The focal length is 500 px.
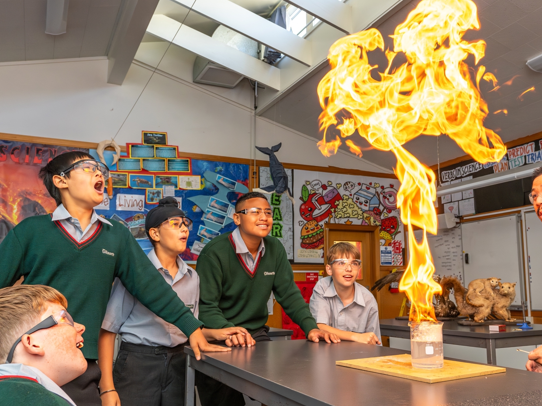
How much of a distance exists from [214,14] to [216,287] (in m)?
4.36

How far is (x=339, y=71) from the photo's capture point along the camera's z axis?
12.0 feet

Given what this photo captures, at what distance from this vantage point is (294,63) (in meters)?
7.27

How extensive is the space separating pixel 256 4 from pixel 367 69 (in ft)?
13.5

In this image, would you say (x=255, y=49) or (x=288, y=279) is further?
(x=255, y=49)

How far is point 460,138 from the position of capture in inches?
188

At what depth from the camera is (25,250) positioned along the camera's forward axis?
2158 millimetres

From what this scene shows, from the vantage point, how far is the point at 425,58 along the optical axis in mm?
3179

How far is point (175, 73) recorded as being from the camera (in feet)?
25.6

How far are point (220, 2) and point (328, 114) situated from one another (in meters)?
3.93

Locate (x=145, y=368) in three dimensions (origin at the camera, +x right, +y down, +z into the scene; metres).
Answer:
(-0.63, 0.84, 2.60)

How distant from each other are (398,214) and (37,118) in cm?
581

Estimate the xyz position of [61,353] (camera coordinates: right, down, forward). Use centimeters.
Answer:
(-56, 41, 142)

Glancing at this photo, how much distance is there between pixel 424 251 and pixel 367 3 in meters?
4.35

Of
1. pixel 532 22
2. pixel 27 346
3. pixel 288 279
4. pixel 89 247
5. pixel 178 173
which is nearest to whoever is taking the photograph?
pixel 27 346

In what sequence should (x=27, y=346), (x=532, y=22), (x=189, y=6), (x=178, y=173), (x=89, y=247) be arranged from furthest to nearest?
(x=178, y=173) → (x=189, y=6) → (x=532, y=22) → (x=89, y=247) → (x=27, y=346)

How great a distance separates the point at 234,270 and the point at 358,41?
9.73 feet

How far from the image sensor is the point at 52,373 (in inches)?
54.9

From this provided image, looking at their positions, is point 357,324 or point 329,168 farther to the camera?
point 329,168

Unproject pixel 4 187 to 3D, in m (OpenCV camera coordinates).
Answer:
(-3.29, -0.19, 6.62)

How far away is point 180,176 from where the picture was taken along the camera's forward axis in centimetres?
747

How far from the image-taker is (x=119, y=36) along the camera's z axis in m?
6.43

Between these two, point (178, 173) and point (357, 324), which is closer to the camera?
point (357, 324)
